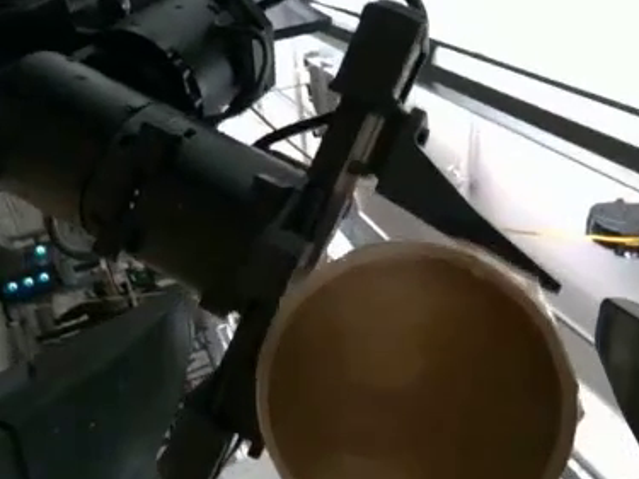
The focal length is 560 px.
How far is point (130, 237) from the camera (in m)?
0.19
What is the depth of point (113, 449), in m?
0.08
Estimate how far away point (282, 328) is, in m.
0.10
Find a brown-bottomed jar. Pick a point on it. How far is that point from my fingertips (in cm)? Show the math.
Where the fingertips would meet: at (401, 319), depth ≈ 10.9 cm
Brown-bottomed jar: at (408, 374), depth ≈ 10.5 cm
Ahead = object depth - fingertip depth = 10.5 - 10.9 = -0.4 cm
Right of the fingertips ≈ 0.1 cm
Down from the fingertips ≈ 1.0 cm
Straight-line distance = sqrt(ahead^2 + right^2 + down^2) = sqrt((-0.4)^2 + 0.1^2 + 1.0^2) = 1.1 cm
